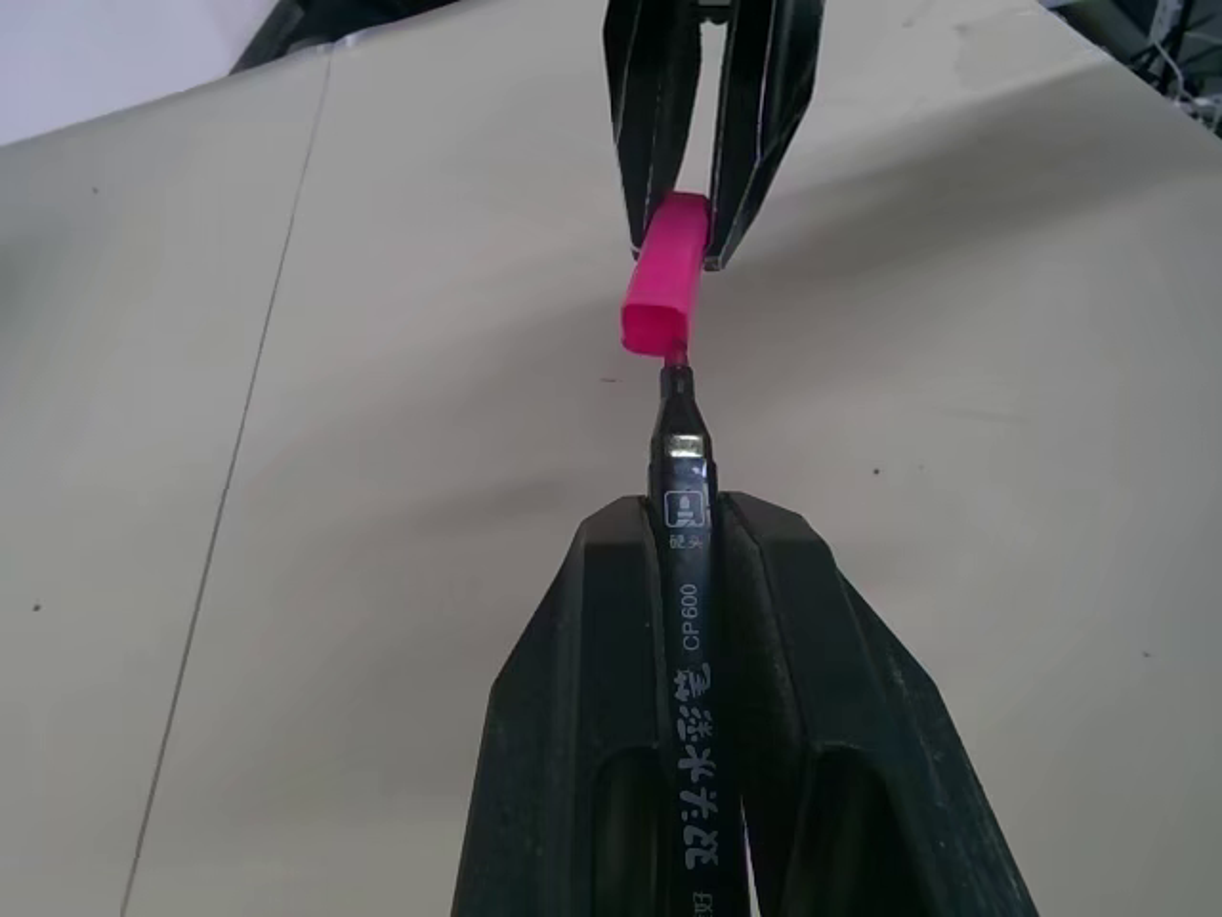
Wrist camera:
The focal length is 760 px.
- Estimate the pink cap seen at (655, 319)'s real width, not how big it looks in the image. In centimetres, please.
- 1.0 centimetres
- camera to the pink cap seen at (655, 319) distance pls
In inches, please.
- 4.6 inches
